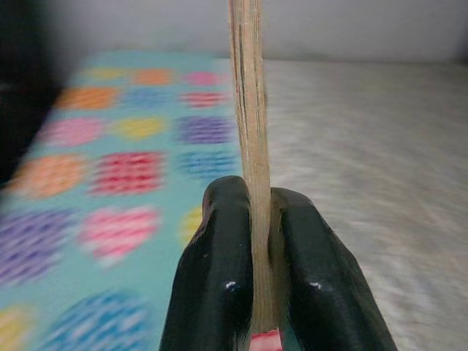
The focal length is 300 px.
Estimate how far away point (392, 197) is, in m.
0.643
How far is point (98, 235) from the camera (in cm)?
50.9
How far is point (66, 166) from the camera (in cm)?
63.5
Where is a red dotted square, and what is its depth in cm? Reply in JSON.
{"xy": [126, 173], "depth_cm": 63.3}
